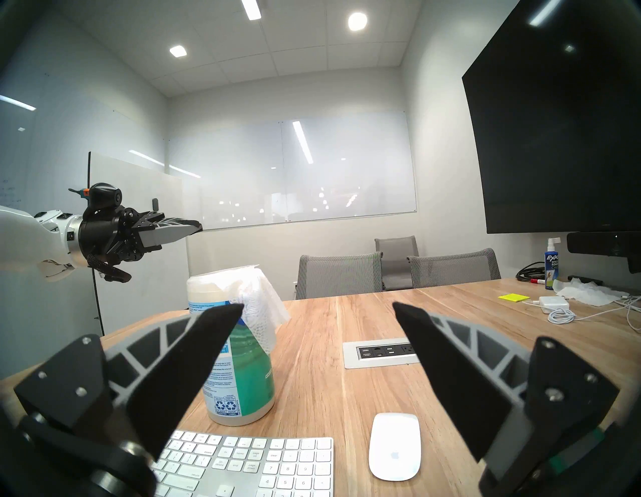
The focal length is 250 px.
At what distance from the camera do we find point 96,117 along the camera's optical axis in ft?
5.858

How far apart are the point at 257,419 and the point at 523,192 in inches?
50.15

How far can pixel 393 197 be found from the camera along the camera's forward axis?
8.935ft

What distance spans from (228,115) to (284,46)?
3.491 feet

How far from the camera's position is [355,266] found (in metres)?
1.185

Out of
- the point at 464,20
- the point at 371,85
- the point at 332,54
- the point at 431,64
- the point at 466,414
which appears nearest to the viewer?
the point at 466,414

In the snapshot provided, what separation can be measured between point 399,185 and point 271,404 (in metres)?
2.726

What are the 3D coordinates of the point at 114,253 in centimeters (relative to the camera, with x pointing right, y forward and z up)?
(-26.8, 28.8, -1.4)

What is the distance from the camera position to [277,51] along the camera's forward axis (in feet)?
7.739

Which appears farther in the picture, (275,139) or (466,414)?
(275,139)

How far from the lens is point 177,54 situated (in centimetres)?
215.4

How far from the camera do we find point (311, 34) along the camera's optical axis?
2.155 metres

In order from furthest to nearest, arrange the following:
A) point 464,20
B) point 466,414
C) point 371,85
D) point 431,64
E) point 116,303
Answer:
1. point 371,85
2. point 431,64
3. point 116,303
4. point 464,20
5. point 466,414

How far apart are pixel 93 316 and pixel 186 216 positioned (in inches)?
62.49

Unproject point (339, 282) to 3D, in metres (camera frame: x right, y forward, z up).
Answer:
(0.110, 1.205, -0.197)

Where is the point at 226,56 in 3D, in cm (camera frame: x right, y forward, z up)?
(-97.9, 235.3, 201.2)

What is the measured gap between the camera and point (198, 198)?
2915 millimetres

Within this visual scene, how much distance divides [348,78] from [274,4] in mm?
1260

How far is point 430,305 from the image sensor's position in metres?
0.794

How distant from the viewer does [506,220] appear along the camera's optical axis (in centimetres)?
109.9

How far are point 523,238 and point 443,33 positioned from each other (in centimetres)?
162.6

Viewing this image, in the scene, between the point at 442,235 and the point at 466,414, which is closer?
the point at 466,414

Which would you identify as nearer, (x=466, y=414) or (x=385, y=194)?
(x=466, y=414)
